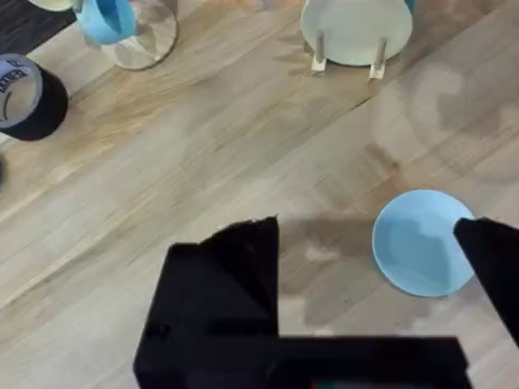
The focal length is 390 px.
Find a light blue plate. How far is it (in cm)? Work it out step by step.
Position in the image: (422, 259)
Endpoints: (421, 190), (423, 295)
Size in the image = sqrt((423 - 421)^2 + (295 - 190)^2) = 105 px
Actual size ≈ 11.2 cm
Depth = focal length * actual size / size in the image = 390 * 11.2 / 105 = 41.6 cm
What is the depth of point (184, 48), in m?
0.50
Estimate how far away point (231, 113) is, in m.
0.48
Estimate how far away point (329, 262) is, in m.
0.44
